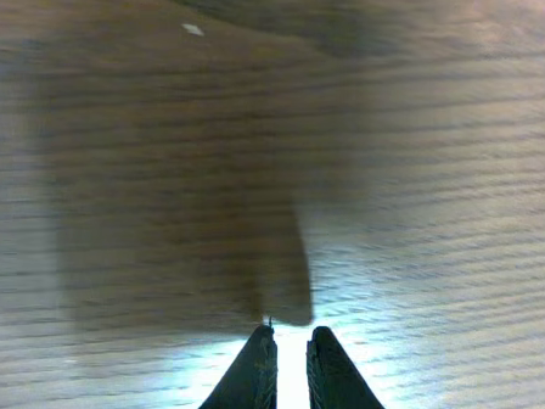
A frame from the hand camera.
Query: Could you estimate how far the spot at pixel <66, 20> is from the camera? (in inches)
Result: 3.2
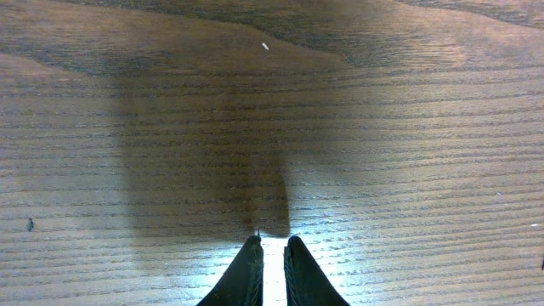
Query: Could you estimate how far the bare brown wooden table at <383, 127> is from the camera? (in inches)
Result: 3.9
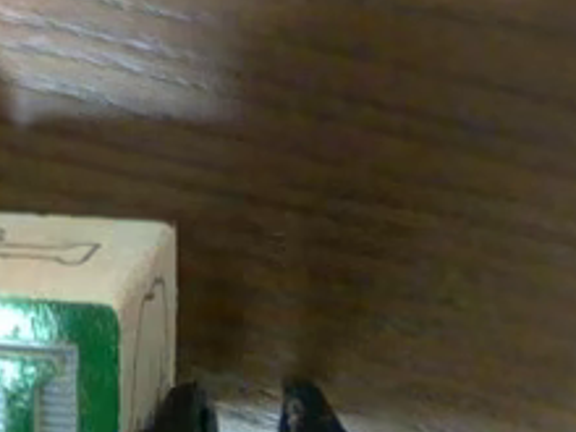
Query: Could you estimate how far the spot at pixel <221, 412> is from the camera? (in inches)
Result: 4.2
